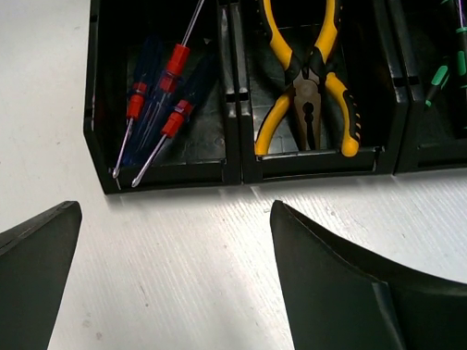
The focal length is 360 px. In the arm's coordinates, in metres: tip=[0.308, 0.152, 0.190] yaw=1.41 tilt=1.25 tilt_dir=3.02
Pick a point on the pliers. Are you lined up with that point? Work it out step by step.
Pliers: at (305, 78)
Spot straight below the gripper: (207, 262)
Error right in the image ~ 0.089 m
Error up in the image ~ 0.145 m
Image right, in the arm's axes = (cos(yaw), sin(yaw)) = (cos(1.41), sin(1.41)) = (0.160, 0.987)
Image up, in the arm's axes = (-sin(yaw), cos(yaw)) = (-0.987, 0.160)
Move = error right * image right + error up * image up = 0.089 * (0.160, 0.987) + 0.145 * (-0.987, 0.160) = (-0.129, 0.111) m
Target = tip + move = (0.308, 0.152) + (-0.129, 0.111) = (0.179, 0.263) m
Length of the move = sqrt((-0.129)**2 + 0.111**2) = 0.170 m
Lined up (within 0.02 m)? 0.170 >= 0.02, so no
